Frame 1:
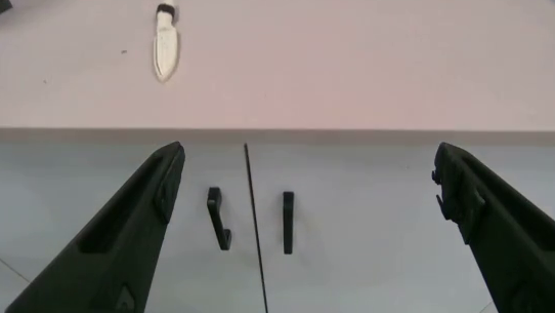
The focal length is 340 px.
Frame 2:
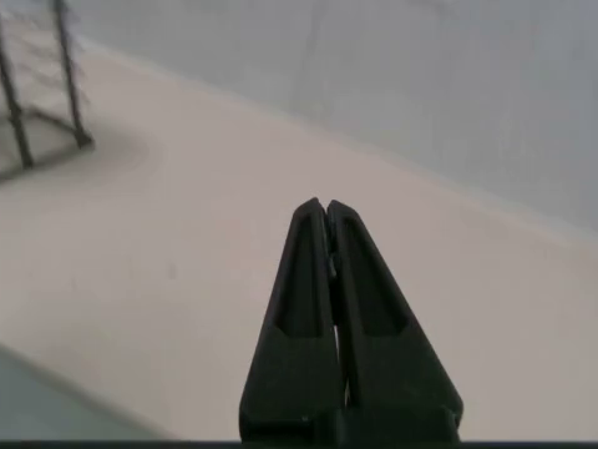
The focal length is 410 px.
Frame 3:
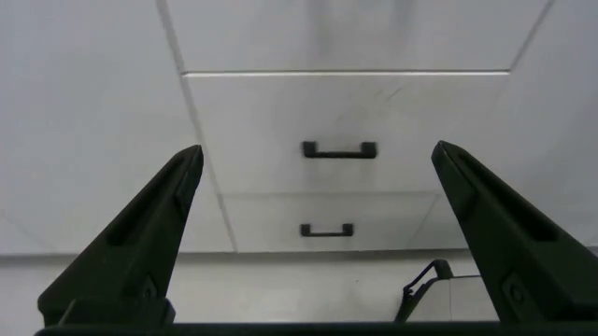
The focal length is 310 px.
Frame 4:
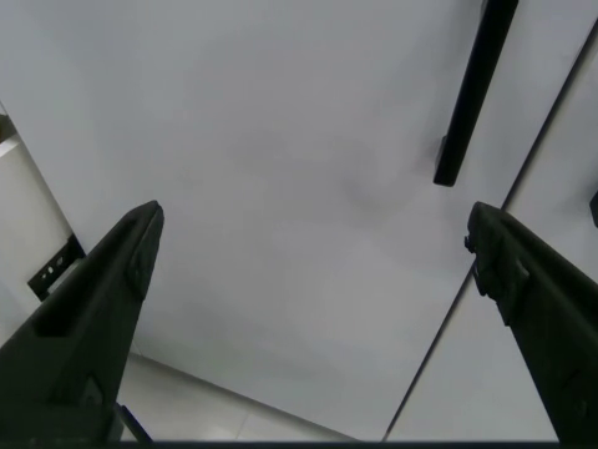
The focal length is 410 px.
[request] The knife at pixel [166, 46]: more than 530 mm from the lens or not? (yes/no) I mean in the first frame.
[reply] no
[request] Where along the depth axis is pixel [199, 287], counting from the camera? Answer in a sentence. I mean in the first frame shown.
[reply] In camera coordinates, pixel [199, 287] has a depth of 576 mm.
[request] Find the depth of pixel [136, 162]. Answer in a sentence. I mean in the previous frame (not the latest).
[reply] Relative to the camera, pixel [136, 162] sits at a depth of 422 mm.
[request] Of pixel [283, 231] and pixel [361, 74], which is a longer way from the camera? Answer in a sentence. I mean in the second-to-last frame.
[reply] Of pixel [283, 231] and pixel [361, 74], the one with the larger depth is pixel [283, 231].
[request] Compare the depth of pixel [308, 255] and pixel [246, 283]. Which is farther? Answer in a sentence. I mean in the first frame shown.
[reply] Between pixel [308, 255] and pixel [246, 283], the more distant from the lens is pixel [246, 283].
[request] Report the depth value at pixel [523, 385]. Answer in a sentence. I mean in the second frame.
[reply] The distance between the lens and pixel [523, 385] is 341 mm.
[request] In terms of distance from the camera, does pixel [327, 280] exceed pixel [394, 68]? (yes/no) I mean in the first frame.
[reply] yes
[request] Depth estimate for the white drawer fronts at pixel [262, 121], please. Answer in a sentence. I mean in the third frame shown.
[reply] The range from the camera to the white drawer fronts at pixel [262, 121] is 374 mm.
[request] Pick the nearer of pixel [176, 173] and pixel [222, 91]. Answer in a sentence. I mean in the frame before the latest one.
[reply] When pixel [176, 173] and pixel [222, 91] are compared by distance to the camera, the closer is pixel [176, 173].
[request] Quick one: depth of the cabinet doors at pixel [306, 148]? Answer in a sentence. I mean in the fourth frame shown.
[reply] Along the camera's viewing axis, the cabinet doors at pixel [306, 148] is 253 mm out.
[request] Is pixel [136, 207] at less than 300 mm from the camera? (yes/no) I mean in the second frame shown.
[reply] no
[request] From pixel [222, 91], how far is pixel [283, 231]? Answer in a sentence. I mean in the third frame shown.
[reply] The vector from pixel [222, 91] to pixel [283, 231] has a length of 295 mm.
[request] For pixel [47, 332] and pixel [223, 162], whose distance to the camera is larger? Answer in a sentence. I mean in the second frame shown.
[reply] Out of pixel [47, 332] and pixel [223, 162], the one further from the camera is pixel [223, 162].
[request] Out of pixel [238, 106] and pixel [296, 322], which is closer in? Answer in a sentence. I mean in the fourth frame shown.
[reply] Looking at pixel [238, 106] and pixel [296, 322], the camera sits closer to pixel [238, 106].
